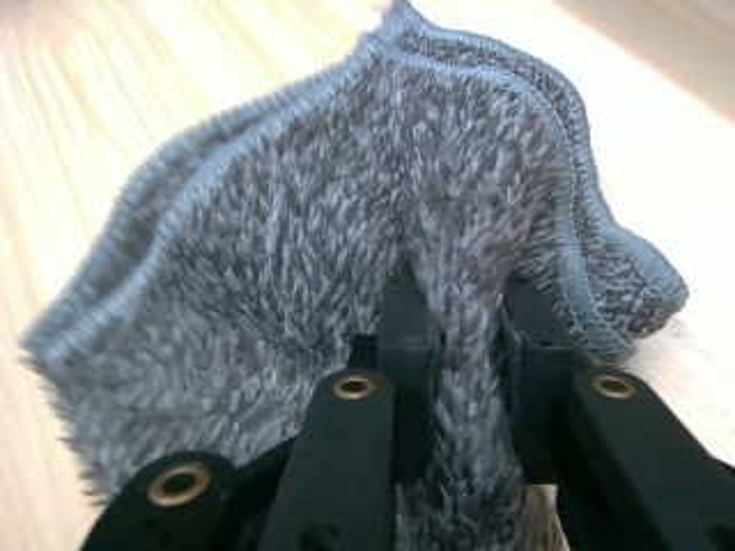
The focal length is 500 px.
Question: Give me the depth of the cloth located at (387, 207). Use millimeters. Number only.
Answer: 101

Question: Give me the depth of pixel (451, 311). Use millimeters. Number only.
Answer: 84

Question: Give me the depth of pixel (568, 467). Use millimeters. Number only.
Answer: 69

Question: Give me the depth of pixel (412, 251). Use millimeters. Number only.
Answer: 93

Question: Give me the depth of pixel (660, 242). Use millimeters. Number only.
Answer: 126

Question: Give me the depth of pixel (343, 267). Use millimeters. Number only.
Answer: 97

